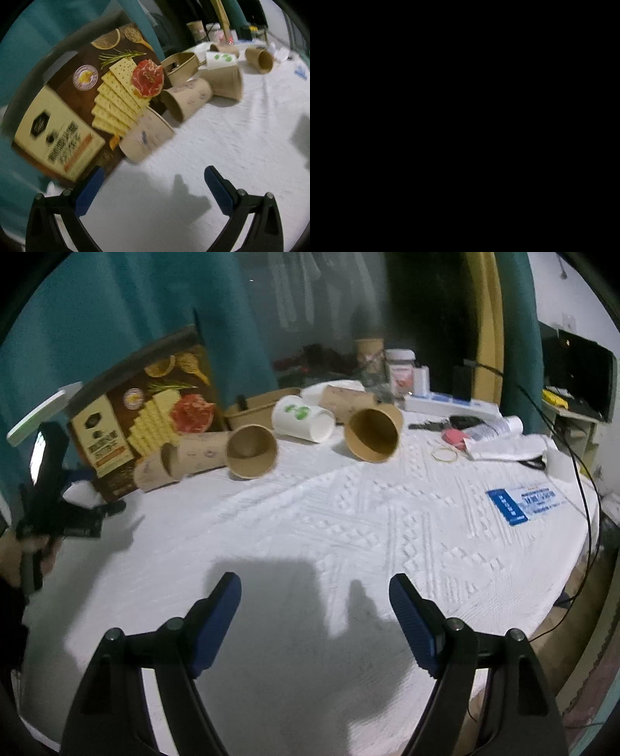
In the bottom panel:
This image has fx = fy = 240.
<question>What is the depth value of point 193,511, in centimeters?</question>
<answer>Roughly 28.7 cm.</answer>
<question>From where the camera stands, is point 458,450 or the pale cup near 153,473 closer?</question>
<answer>Should be point 458,450.</answer>
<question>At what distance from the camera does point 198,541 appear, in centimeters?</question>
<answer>Roughly 24.1 cm.</answer>
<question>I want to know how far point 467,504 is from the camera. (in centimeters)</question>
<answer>Close to 20.2 cm.</answer>
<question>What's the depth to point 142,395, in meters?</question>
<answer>Roughly 0.305 m from the viewpoint.</answer>
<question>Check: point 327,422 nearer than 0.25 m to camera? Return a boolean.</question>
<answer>False</answer>
